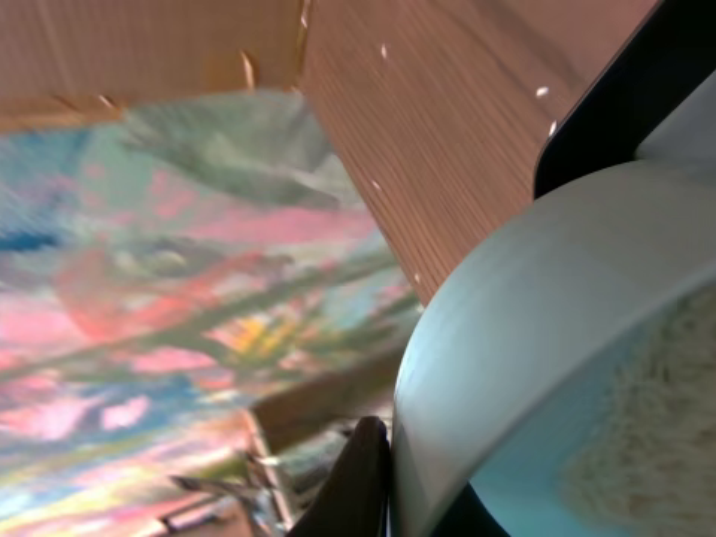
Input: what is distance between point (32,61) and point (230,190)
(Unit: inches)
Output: 9 inches
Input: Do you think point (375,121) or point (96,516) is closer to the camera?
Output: point (375,121)
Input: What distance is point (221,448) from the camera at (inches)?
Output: 66 inches
